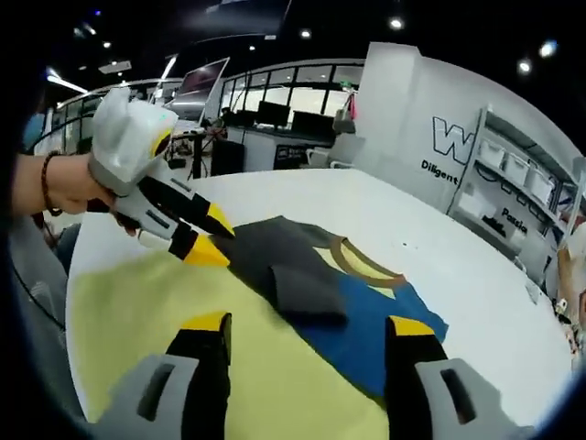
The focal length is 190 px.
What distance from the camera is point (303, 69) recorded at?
127.45 inches

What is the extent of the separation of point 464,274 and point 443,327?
0.786 ft

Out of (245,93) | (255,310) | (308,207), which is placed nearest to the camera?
(255,310)

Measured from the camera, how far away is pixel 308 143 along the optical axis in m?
2.211

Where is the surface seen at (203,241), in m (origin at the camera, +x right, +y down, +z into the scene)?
(-0.095, 0.012, 0.167)

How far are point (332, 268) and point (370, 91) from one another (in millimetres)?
2753

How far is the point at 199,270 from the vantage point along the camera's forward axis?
20.7 centimetres

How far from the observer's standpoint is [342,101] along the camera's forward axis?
9.746 ft

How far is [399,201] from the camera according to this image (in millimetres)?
692

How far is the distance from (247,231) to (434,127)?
2691mm

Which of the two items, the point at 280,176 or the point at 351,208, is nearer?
the point at 351,208

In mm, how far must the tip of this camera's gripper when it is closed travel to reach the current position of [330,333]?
71

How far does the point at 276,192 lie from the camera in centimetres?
47.1

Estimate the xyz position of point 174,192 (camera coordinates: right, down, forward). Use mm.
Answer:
(-135, -39, 167)

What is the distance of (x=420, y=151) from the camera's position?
2047 mm

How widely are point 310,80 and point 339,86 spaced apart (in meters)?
0.763

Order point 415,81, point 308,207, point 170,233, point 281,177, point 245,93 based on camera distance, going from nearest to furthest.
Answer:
1. point 170,233
2. point 308,207
3. point 281,177
4. point 415,81
5. point 245,93

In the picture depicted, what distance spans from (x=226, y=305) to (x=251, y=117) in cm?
287.7

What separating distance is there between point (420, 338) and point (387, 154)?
2.579 metres

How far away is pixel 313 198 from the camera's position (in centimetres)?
49.0

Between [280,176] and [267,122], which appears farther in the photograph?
[267,122]

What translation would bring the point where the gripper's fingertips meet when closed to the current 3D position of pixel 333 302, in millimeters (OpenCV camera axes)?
(22, 25, 75)

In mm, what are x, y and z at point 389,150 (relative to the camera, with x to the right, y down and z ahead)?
(1107, -1010, 2173)

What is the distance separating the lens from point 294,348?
0.156m

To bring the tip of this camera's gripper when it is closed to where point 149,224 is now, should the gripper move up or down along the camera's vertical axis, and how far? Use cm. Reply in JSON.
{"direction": "up", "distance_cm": 6.0}

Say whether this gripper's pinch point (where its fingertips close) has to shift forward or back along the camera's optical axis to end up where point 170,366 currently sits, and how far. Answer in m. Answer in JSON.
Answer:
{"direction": "back", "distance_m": 0.079}
